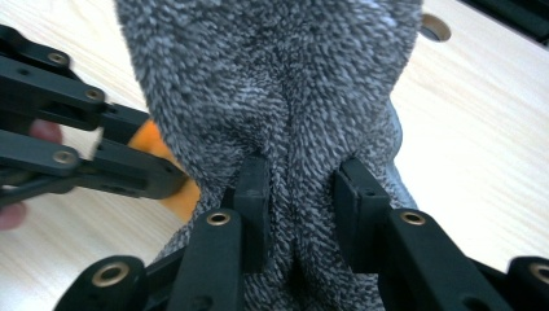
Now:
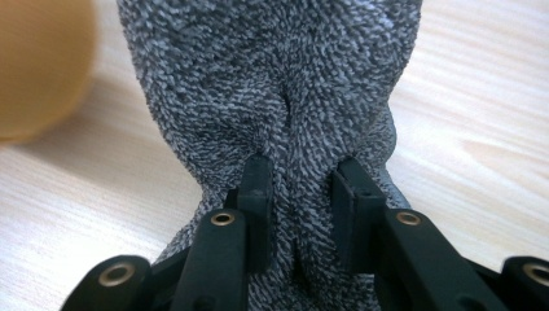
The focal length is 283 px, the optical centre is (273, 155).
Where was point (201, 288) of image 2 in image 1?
on the gripper
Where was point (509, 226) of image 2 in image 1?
out of view
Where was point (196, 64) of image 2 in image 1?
moved
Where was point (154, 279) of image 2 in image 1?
on the gripper
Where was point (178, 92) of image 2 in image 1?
moved
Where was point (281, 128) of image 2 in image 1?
moved
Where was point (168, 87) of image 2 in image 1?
moved
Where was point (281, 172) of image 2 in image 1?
moved
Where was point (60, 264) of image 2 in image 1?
out of view
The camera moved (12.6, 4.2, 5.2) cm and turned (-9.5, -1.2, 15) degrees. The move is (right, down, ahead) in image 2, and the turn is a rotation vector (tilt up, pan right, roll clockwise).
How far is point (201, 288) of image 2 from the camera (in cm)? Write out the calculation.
In image 1: it moves with the camera, so can't triangulate
Estimated depth ≈ 4.8 cm
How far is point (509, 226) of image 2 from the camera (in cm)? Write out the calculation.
In image 1: out of view, so can't triangulate
Estimated depth ≈ 15.5 cm
